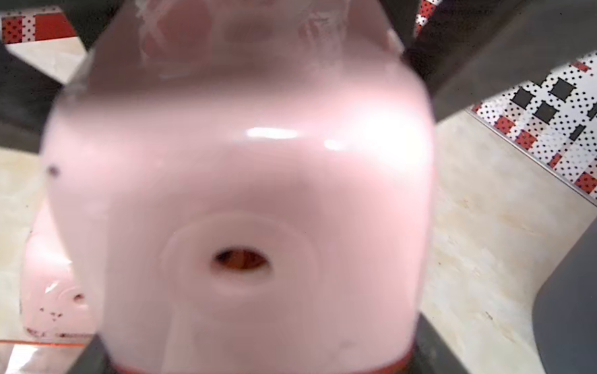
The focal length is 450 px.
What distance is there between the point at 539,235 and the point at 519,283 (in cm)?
8.2

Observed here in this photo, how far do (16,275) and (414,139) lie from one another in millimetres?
271

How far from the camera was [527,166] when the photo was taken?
55.7cm

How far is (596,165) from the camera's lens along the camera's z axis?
0.591m

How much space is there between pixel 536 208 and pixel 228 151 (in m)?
0.511

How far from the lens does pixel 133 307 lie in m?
0.070

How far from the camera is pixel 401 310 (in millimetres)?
75

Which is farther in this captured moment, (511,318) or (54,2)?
(511,318)

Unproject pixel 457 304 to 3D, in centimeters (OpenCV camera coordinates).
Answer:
(11.5, 7.6, 36.6)

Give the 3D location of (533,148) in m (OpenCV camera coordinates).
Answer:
(0.308, -0.052, 0.629)

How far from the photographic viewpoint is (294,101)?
0.182 feet

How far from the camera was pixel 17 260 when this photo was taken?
263 millimetres

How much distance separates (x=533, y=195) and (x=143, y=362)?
0.515m

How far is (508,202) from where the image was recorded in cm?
48.9

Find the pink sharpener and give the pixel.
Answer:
(237,202)

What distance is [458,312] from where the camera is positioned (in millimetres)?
362

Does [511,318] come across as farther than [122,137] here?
Yes
